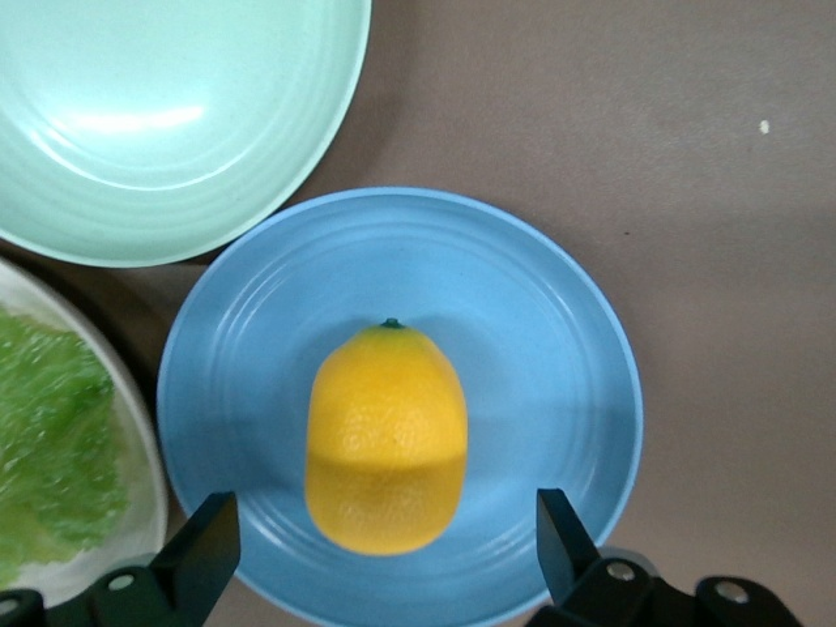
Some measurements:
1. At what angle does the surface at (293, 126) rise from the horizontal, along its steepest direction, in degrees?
25
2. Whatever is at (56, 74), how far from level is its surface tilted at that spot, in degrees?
4
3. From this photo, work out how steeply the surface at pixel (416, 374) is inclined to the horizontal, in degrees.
44
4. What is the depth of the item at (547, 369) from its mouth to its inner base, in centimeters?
1.9
